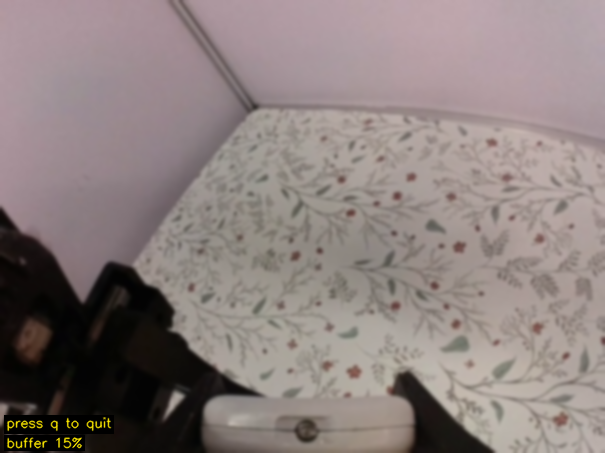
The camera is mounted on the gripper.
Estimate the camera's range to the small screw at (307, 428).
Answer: 62 mm
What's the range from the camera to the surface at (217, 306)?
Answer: 497 mm
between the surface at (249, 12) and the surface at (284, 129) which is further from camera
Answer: The surface at (284, 129)
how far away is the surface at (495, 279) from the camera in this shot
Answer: 331 mm
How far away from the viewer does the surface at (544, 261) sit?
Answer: 311 mm
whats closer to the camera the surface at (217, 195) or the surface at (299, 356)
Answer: The surface at (299, 356)
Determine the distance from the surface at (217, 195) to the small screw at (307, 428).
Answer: 644 mm
